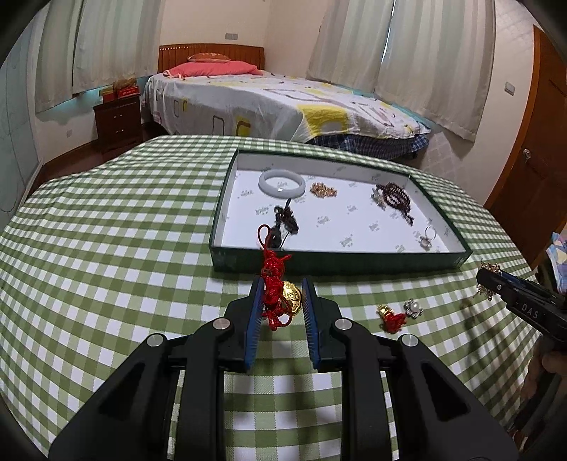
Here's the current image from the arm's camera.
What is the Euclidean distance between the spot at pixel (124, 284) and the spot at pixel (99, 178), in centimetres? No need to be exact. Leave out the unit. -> 25
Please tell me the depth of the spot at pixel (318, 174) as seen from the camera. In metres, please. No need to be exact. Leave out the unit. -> 0.36
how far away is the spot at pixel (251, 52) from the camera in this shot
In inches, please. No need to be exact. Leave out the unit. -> 81
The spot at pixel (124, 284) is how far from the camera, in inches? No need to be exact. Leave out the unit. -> 6
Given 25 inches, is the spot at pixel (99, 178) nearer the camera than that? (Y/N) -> Y
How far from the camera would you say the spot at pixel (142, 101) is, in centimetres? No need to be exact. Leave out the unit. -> 157
